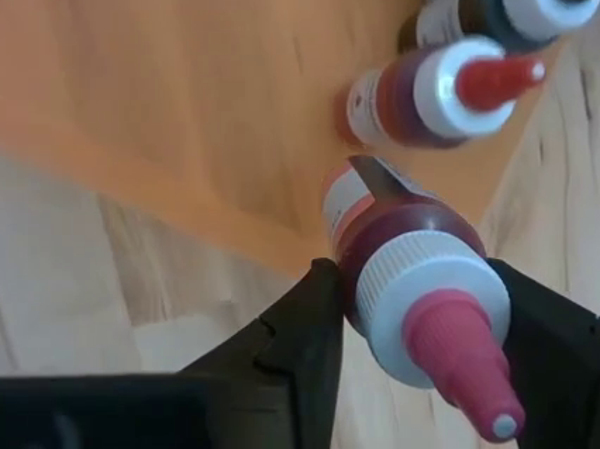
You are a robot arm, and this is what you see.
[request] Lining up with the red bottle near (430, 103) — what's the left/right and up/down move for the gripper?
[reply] Right 0.7 centimetres and up 3.5 centimetres
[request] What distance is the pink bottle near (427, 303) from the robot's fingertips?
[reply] 2.7 centimetres
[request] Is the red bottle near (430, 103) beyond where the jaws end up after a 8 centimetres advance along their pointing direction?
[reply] Nope
